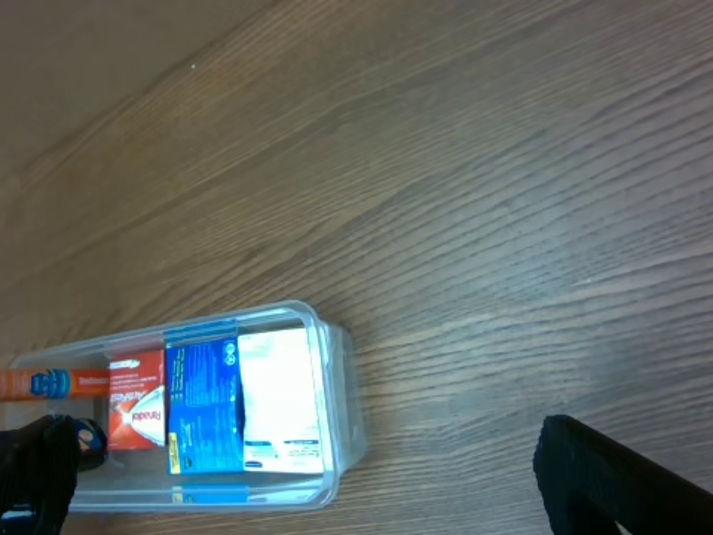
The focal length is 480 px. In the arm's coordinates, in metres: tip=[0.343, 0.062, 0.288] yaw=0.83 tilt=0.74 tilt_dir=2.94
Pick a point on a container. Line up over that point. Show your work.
Container: at (131, 485)
Going straight down, the gripper lands at: (472, 379)
Gap right in the image ≈ -0.296 m
Gap up in the image ≈ -0.099 m
Image right, in the arm's axes = (cos(yaw), sin(yaw)) = (cos(0.83), sin(0.83)) = (0.675, 0.738)
Image up, in the arm's axes = (-sin(yaw), cos(yaw)) = (-0.738, 0.675)
Move = gap right × image right + gap up × image up = -0.296 × (0.675, 0.738) + (-0.099) × (-0.738, 0.675) = (-0.127, -0.285) m
New position = tip + move = (0.343, 0.062) + (-0.127, -0.285) = (0.216, -0.223) m
Distance to move = √((-0.127)² + (-0.285)²) = 0.312 m
Lined up to begin with (within 0.02 m)? 0.312 ≥ 0.02, so no
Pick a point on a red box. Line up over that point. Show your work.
Red box: at (137, 378)
Going straight down, the gripper lands at: (472, 379)
Gap right in the image ≈ -0.303 m
Gap up in the image ≈ -0.005 m
Image right, in the arm's axes = (cos(yaw), sin(yaw)) = (cos(0.83), sin(0.83)) = (0.675, 0.738)
Image up, in the arm's axes = (-sin(yaw), cos(yaw)) = (-0.738, 0.675)
Move = gap right × image right + gap up × image up = -0.303 × (0.675, 0.738) + (-0.005) × (-0.738, 0.675) = (-0.201, -0.227) m
New position = tip + move = (0.343, 0.062) + (-0.201, -0.227) = (0.142, -0.165) m
Distance to move = √((-0.201)² + (-0.227)²) = 0.303 m
Lined up to begin with (within 0.02 m)? 0.303 ≥ 0.02, so no
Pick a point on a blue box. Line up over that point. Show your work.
Blue box: at (201, 363)
Going straight down, the gripper lands at: (472, 379)
Gap right in the image ≈ -0.225 m
Gap up in the image ≈ 0.011 m
Image right, in the arm's axes = (cos(yaw), sin(yaw)) = (cos(0.83), sin(0.83)) = (0.675, 0.738)
Image up, in the arm's axes = (-sin(yaw), cos(yaw)) = (-0.738, 0.675)
Move = gap right × image right + gap up × image up = -0.225 × (0.675, 0.738) + 0.011 × (-0.738, 0.675) = (-0.160, -0.159) m
New position = tip + move = (0.343, 0.062) + (-0.160, -0.159) = (0.183, -0.097) m
Distance to move = √((-0.160)² + (-0.159)²) = 0.226 m
Lined up to begin with (within 0.02 m)? 0.226 ≥ 0.02, so no
